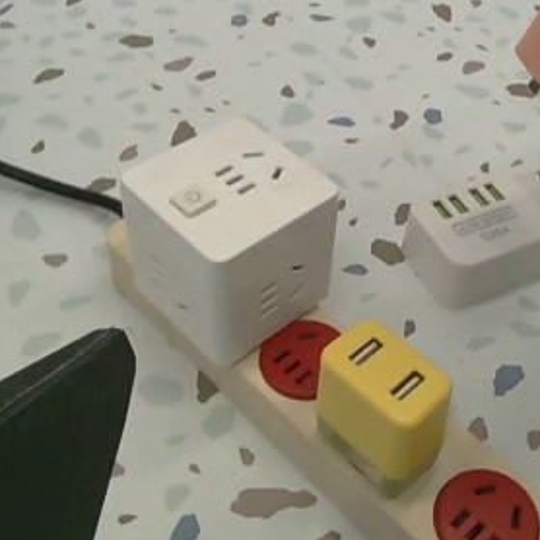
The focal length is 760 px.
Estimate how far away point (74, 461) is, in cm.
11.9
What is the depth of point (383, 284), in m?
0.36
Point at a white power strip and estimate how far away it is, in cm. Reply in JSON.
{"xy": [527, 222], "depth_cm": 36.2}
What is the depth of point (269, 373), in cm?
28.6
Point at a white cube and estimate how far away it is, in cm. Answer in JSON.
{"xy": [226, 226], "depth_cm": 25.8}
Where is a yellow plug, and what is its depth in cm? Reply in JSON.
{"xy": [385, 401], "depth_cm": 23.0}
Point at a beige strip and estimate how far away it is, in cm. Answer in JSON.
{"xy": [391, 511], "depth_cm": 25.6}
